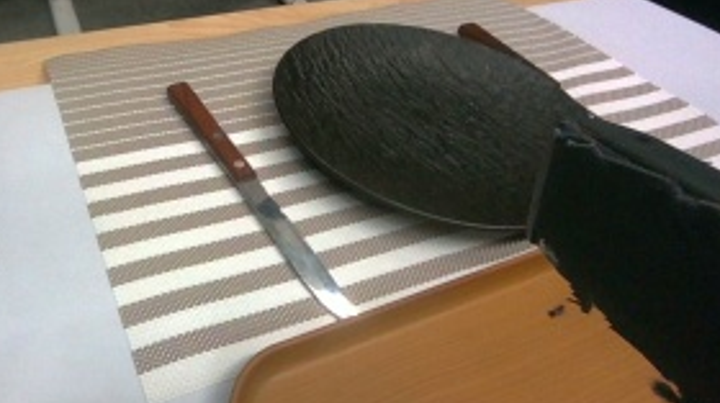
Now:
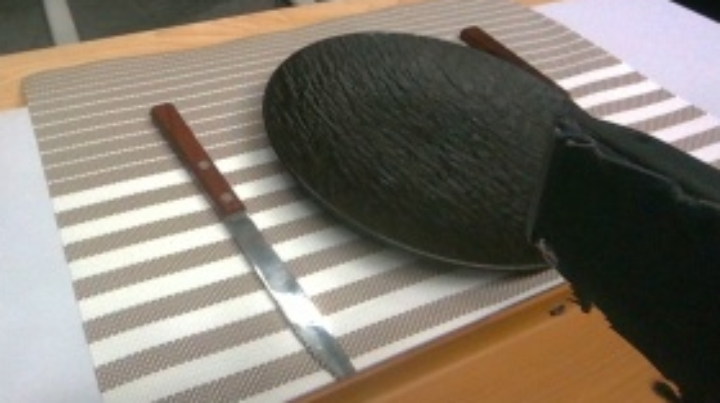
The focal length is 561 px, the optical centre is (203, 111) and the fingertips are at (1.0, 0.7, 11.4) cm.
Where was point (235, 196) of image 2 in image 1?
[247, 164]
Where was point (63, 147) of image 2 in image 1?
[85, 119]
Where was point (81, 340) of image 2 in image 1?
[105, 282]
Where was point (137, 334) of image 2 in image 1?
[157, 280]
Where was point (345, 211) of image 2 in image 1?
[352, 178]
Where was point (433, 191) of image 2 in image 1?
[431, 164]
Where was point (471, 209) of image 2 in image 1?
[467, 180]
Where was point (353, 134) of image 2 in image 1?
[357, 114]
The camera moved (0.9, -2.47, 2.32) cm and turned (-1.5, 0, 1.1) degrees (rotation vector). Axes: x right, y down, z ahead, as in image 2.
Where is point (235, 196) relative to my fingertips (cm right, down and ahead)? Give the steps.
In image 1: (247, 164)
Lens distortion: small
Corrected for the turn = (247, 164) rotated by (1.5, 0, -1.1) degrees = (248, 148)
Disparity in y = 148 - 196 = -48 px
Pixels from centre = 148 - 111 = 37 px
Depth = (focal length * move down - pixels from centre * move ahead) / disparity = (561 * (-2.47) - 37 * 2.32) / (-48) = (-1385.67 - 85.84) / (-48) = -1471.51 / (-48) = 30.7 cm
Right of the camera = (x - centre x) * depth / focal length = (235 - 203) * 30.7 / 561 = 1.8 cm
Down from the camera = (y - centre y) * depth / focal length = (196 - 111) * 30.7 / 561 = 4.7 cm
Offset = (right, down, depth) - fingertips = (1.8, 4.7, 30.7) - (1.0, 0.7, 11.4) = (0.8, 4.0, 19.3) cm
Is that point where the fingertips would close? no
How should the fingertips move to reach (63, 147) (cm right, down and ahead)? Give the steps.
In image 1: (85, 119)
Lens distortion: small
Corrected for the turn = (85, 119) rotated by (1.5, 0, -1.1) degrees = (85, 107)
Disparity in y = 107 - 147 = -40 px
Pixels from centre = 107 - 111 = -4 px
Depth = (focal length * move down - pixels from centre * move ahead) / disparity = (561 * (-2.47) - (-4) * 2.32) / (-40) = (-1385.67 - (-9.28)) / (-40) = -1376.39 / (-40) = 34.4 cm
Right of the camera = (x - centre x) * depth / focal length = (63 - 203) * 34.4 / 561 = -8.6 cm
Down from the camera = (y - centre y) * depth / focal length = (147 - 111) * 34.4 / 561 = 2.2 cm
Offset = (right, down, depth) - fingertips = (-8.6, 2.2, 34.4) - (1.0, 0.7, 11.4) = (-9.6, 1.5, 23.0) cm
Is that point where the fingertips would close? no
